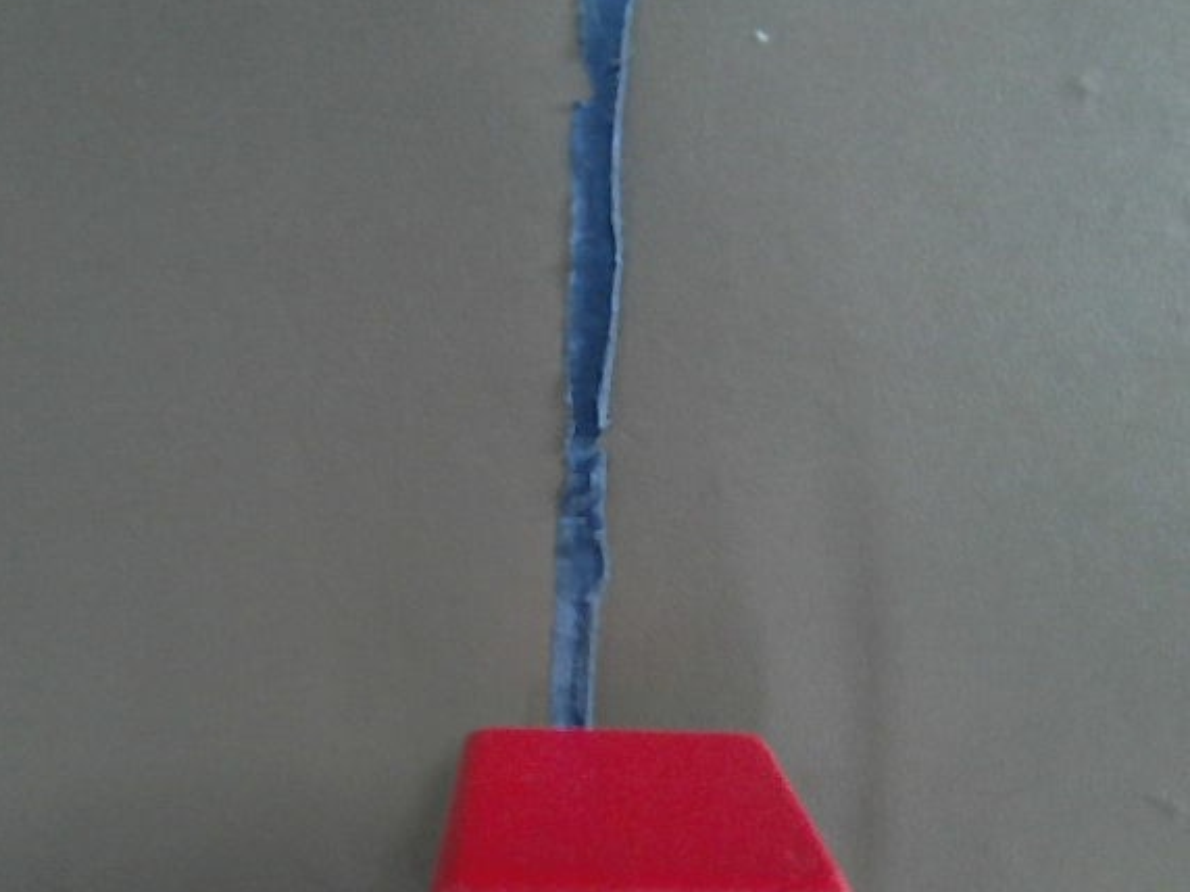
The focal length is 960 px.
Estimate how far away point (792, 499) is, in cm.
16.7
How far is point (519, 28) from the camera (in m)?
0.159
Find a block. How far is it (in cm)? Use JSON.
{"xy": [617, 861], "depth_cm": 11.0}
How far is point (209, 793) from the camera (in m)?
0.170
